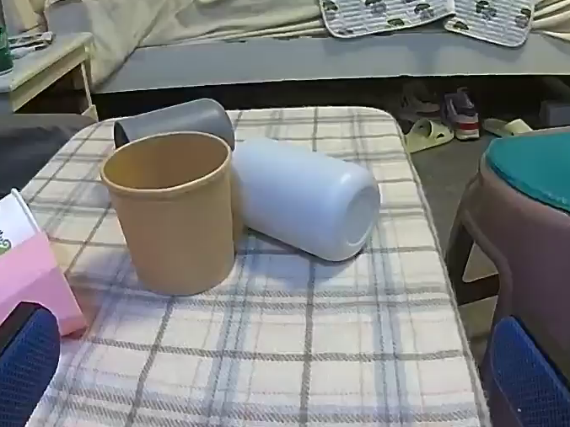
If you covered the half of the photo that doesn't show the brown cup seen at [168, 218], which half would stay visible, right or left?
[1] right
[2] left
[2] left
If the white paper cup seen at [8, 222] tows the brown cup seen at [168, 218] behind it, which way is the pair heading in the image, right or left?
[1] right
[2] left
[2] left
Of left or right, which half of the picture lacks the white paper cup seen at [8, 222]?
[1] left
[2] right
[2] right
